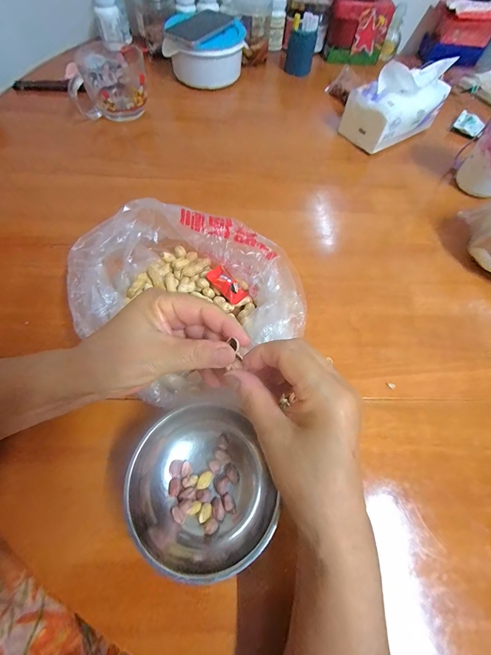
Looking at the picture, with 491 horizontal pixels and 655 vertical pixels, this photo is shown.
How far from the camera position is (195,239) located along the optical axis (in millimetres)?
336

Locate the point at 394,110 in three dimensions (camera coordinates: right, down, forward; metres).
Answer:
(0.243, -0.354, 0.476)

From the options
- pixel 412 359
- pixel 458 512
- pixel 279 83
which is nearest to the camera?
pixel 458 512

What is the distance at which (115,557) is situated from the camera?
0.821ft

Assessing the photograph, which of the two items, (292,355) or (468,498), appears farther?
(468,498)

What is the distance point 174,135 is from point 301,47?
385 mm

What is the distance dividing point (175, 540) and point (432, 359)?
0.323 meters

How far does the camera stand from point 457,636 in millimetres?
242

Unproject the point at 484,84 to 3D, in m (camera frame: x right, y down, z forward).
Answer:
(0.519, -0.529, 0.636)

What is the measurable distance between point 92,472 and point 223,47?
762 millimetres

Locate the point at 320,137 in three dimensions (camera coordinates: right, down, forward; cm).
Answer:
(15.0, -38.0, 58.4)

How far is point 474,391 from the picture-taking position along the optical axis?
13.20 inches

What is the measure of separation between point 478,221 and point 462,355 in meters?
0.194

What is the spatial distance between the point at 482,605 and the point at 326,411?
0.799 ft

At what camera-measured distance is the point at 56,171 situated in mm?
449

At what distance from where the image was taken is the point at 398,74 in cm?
47.1

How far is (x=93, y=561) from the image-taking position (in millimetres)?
247

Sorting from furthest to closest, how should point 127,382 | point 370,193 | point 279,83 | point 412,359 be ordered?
point 279,83, point 370,193, point 412,359, point 127,382

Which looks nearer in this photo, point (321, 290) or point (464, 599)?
point (464, 599)

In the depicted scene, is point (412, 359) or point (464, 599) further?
point (412, 359)

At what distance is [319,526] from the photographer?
0.179 m

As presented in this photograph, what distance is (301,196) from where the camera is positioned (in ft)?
1.544

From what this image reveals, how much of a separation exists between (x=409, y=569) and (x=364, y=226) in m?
0.405
